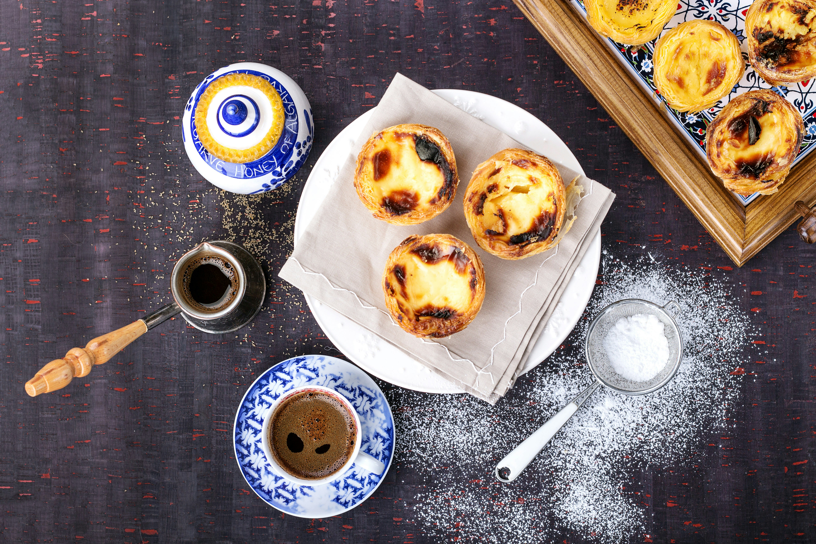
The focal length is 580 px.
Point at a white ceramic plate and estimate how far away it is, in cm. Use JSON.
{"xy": [385, 351], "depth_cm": 40.9}
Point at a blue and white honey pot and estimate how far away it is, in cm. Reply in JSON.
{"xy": [247, 127], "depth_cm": 38.3}
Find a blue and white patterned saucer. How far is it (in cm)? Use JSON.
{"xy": [352, 477], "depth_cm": 43.7}
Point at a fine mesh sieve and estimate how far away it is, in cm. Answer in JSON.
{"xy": [601, 375], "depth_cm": 44.0}
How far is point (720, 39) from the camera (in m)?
0.388
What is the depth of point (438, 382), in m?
0.409
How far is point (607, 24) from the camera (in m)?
0.393
